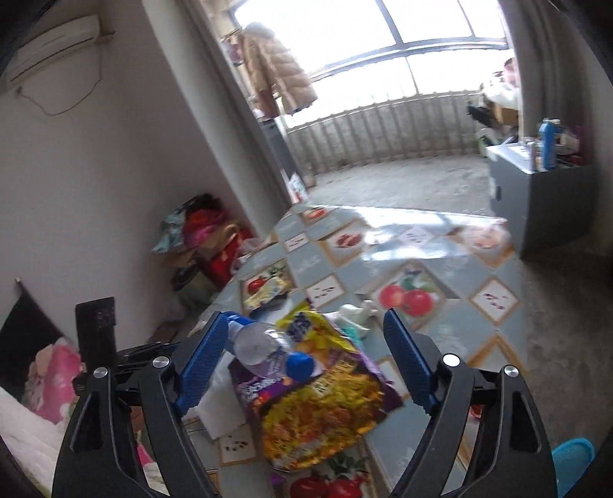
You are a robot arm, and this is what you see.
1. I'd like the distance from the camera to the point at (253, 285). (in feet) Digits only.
1.7
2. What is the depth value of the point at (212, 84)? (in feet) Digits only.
3.5
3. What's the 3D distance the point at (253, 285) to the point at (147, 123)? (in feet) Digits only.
4.8
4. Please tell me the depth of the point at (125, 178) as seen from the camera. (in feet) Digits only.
4.0
